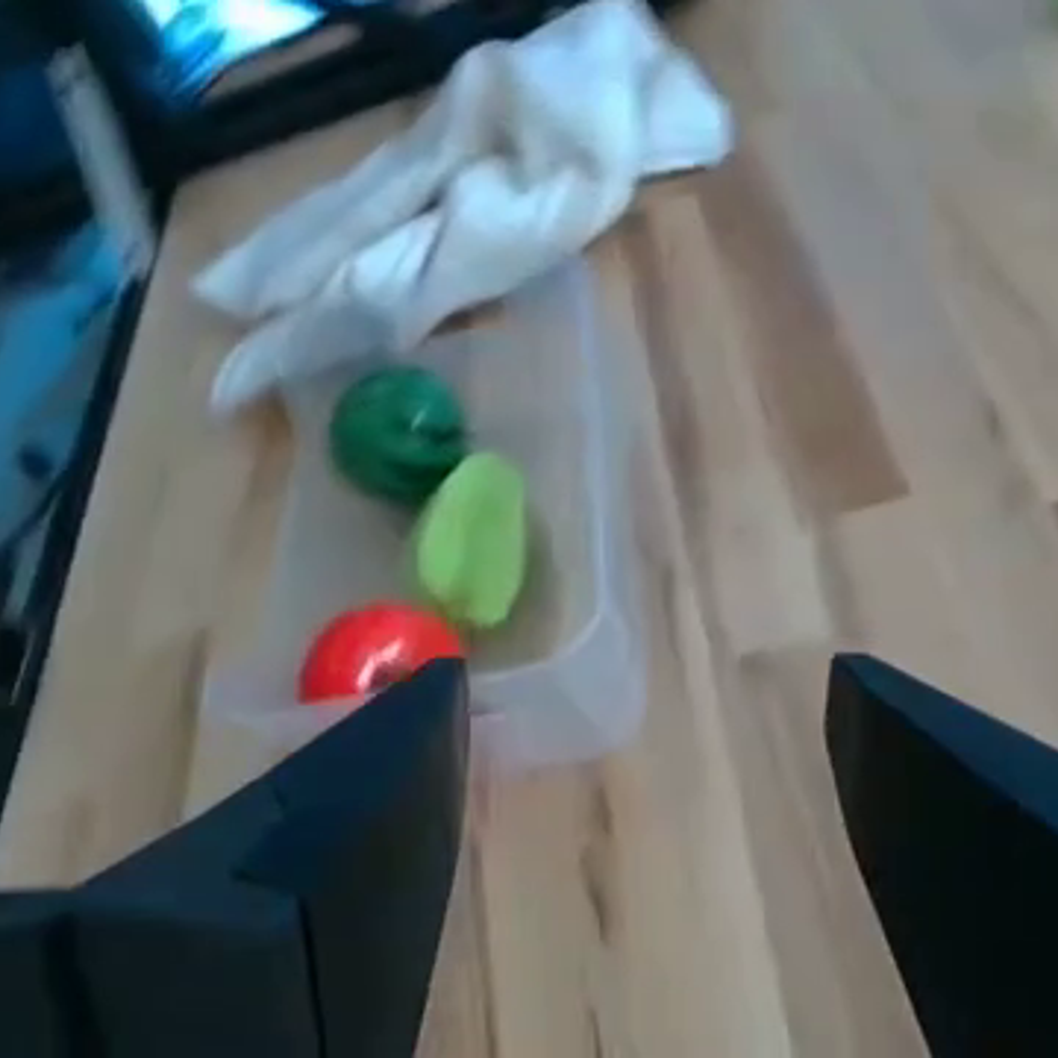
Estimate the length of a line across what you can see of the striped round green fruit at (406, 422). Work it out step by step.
Physical size ~ 5.6 cm
Edge pixels: (353, 481), (442, 383)
Size in the image = sqrt((442 - 353)**2 + (481 - 383)**2) = 132 px
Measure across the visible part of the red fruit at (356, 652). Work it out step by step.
Physical size ~ 5.2 cm
Edge pixels: (300, 676), (439, 619)
Size in the image = sqrt((439 - 300)**2 + (676 - 619)**2) = 150 px
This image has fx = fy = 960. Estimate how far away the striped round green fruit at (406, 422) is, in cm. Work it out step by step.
Depth = focal length * physical size / size in the image = 960 * 5.6 / 132 = 40.7 cm
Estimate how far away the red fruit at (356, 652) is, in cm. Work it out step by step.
Depth = focal length * physical size / size in the image = 960 * 5.2 / 150 = 33.3 cm
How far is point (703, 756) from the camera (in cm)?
32.9
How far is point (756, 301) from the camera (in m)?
0.45
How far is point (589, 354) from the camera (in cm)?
46.1
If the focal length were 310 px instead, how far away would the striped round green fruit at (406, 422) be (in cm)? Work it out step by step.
Depth = focal length * physical size / size in the image = 310 * 5.6 / 132 = 13.2 cm
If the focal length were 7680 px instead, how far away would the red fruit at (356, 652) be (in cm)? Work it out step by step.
Depth = focal length * physical size / size in the image = 7680 * 5.2 / 150 = 266.2 cm
